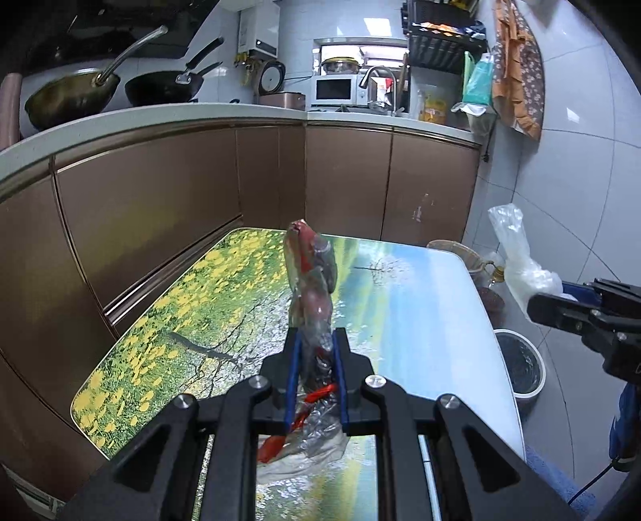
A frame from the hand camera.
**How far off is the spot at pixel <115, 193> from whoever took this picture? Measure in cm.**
34.7 cm.

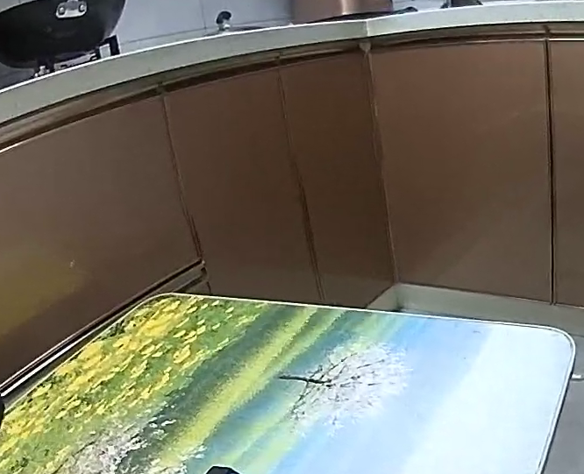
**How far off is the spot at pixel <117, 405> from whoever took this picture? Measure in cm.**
52.4 cm.

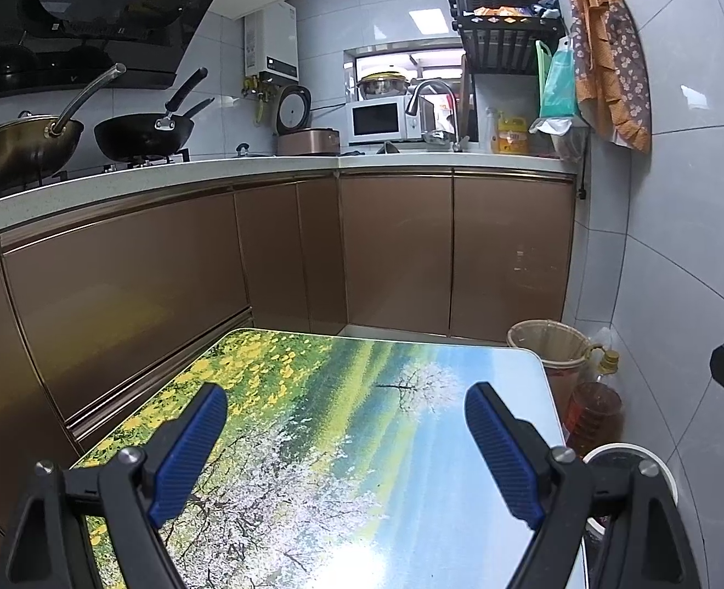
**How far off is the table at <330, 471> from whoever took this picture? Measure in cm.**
32.4 cm.

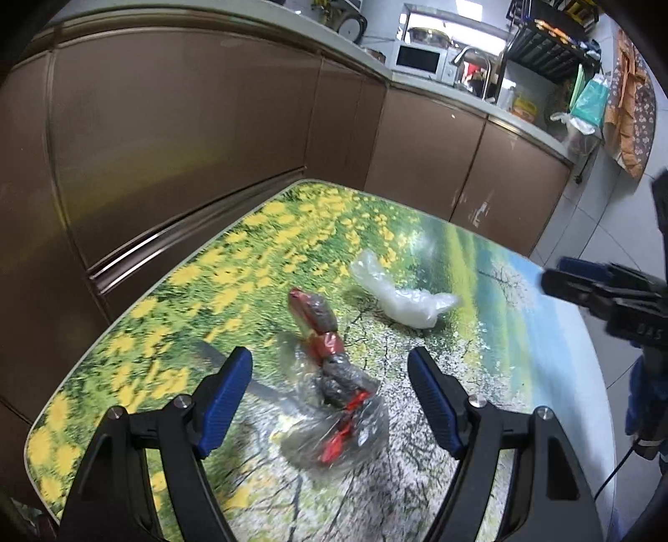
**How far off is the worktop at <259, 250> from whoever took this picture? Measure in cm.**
27.4 cm.

